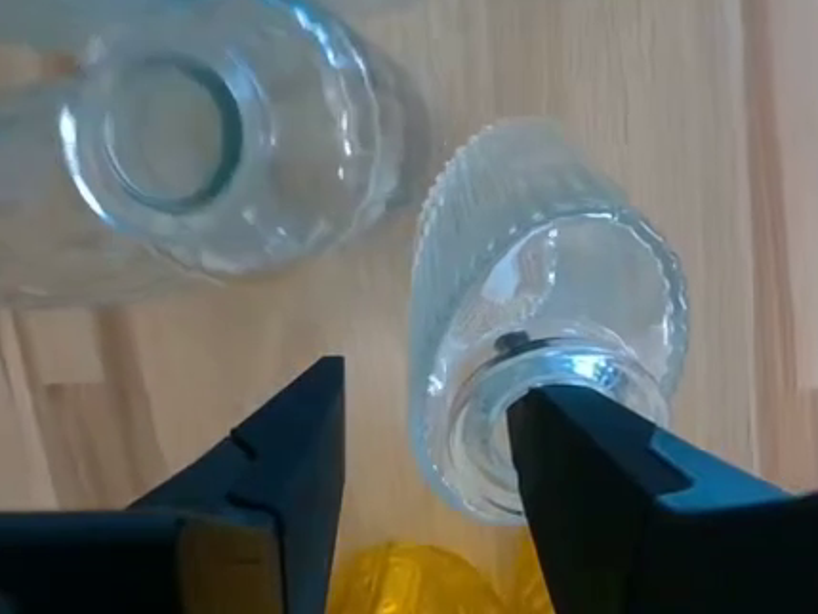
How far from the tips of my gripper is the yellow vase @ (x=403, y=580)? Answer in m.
0.121
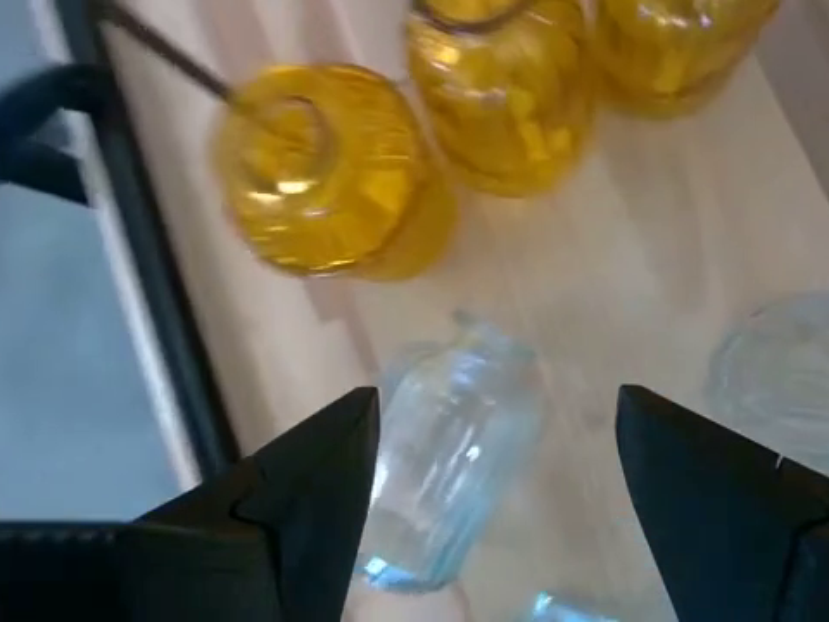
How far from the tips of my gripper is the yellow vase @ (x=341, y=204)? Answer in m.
0.089
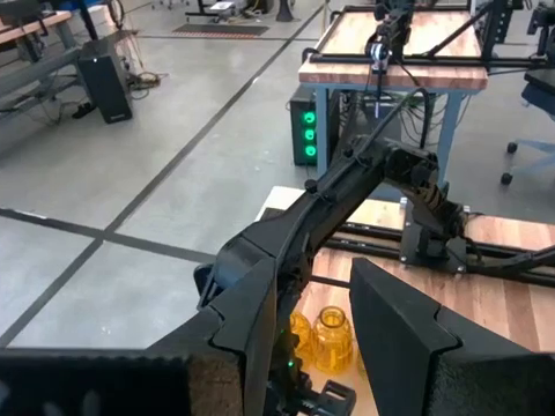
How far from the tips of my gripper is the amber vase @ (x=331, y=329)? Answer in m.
0.430
